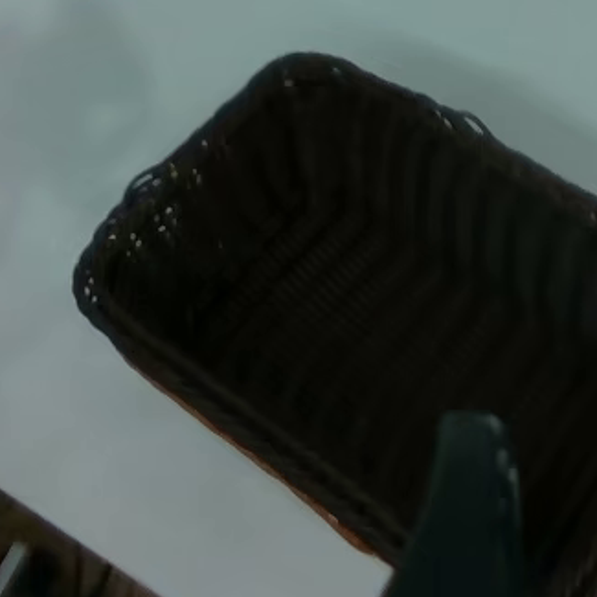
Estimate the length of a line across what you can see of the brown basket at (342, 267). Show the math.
Actual size ≈ 20.9 cm
Opposite edges: (305, 498), (514, 153)
Size in pixels = √((514 - 305)² + (498 - 153)²) = 403 px
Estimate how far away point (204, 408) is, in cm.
53.5
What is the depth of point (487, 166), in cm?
59.6
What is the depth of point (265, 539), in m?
0.646
